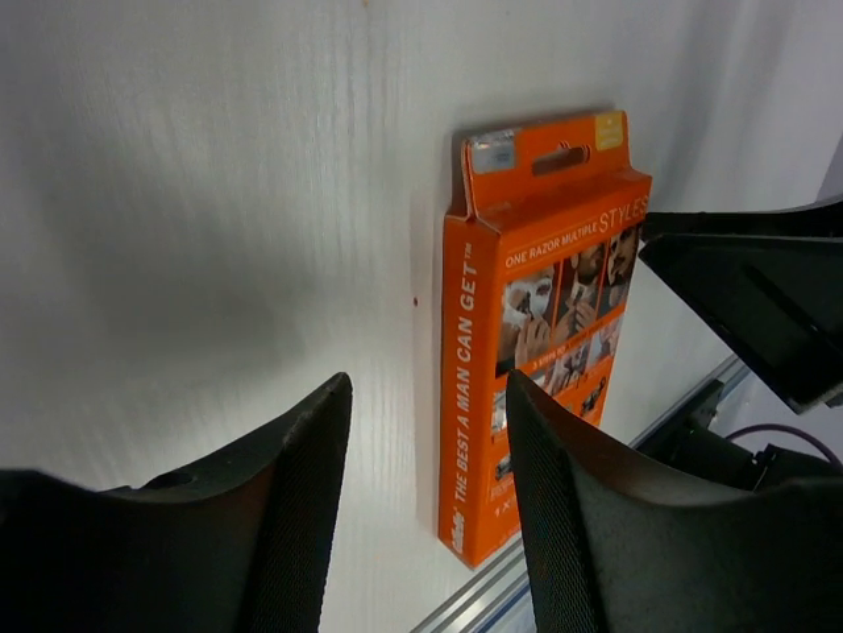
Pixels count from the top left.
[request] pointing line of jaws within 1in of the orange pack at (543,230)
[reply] no
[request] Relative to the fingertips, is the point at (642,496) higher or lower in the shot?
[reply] lower
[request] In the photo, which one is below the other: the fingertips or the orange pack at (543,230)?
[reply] the fingertips
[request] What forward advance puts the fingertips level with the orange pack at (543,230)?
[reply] about 5.3cm
